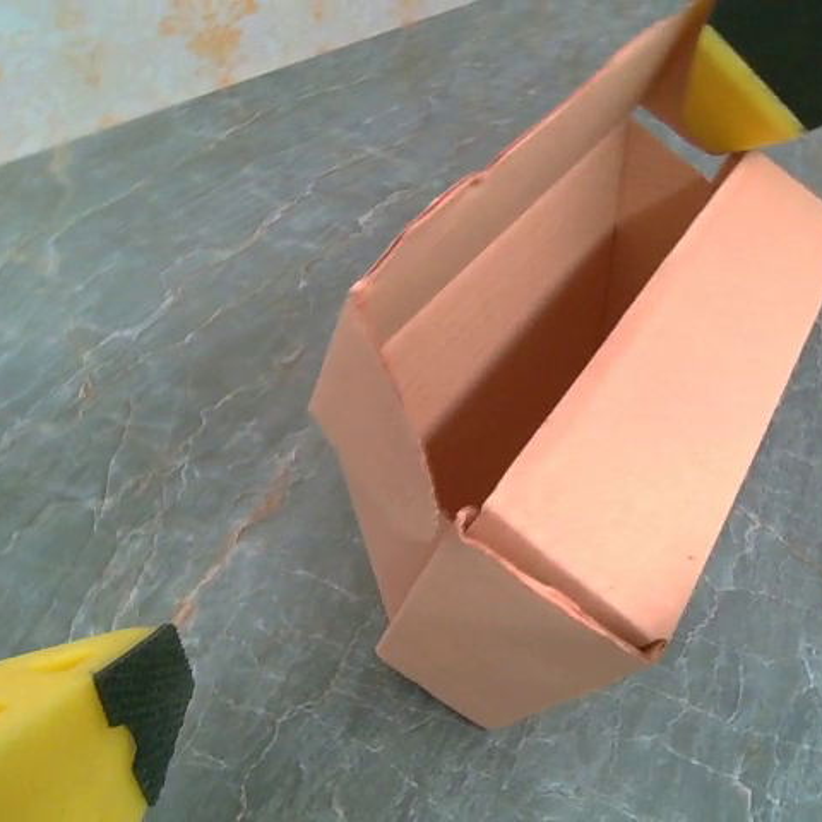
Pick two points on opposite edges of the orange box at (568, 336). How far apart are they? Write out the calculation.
Real span ≈ 17.6 cm
Edge pixels: (411, 679), (682, 91)
Span in pixels = √((682 - 411)² + (679 - 91)²) = 647 px
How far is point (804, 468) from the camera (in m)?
0.260
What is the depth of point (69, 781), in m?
0.070
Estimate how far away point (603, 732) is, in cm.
19.4
